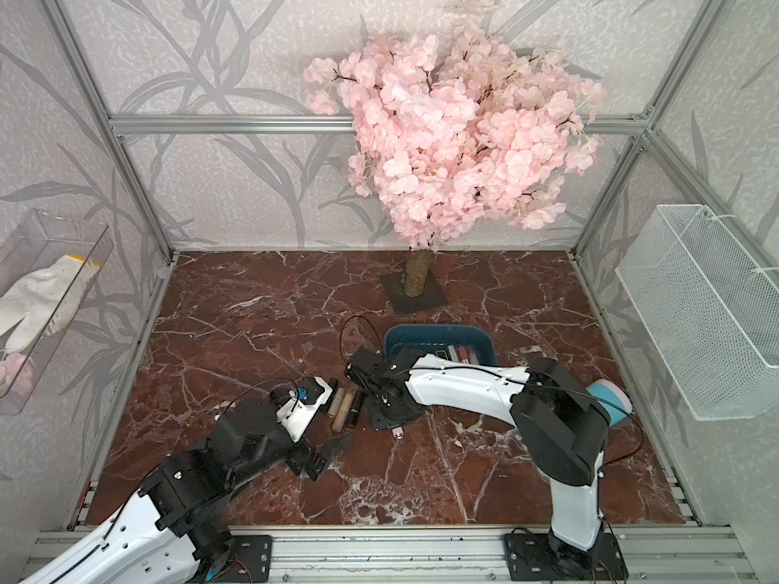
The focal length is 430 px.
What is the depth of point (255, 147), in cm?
102.9
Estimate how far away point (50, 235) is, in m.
0.801
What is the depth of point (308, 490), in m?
0.828
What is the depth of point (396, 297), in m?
1.126
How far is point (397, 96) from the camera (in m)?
0.562
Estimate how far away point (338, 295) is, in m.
1.139
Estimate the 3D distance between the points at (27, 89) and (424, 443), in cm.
98.3
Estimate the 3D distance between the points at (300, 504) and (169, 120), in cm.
85.8
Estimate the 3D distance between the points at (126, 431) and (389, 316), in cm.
63.5
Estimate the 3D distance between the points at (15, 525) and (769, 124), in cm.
142.6
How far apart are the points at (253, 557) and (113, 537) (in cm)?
34.1
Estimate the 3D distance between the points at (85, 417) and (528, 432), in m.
0.881
